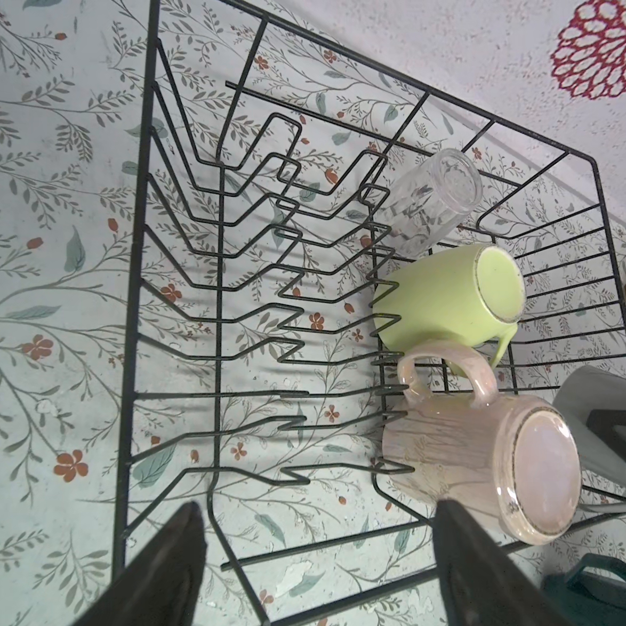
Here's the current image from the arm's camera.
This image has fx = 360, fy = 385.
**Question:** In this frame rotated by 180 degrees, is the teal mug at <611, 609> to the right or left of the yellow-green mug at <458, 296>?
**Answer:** left

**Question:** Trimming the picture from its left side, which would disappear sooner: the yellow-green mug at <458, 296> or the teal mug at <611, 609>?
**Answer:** the yellow-green mug

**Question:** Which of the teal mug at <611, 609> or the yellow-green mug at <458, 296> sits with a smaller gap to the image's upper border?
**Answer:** the yellow-green mug

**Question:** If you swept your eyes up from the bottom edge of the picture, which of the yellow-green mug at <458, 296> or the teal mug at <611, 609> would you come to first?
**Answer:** the teal mug

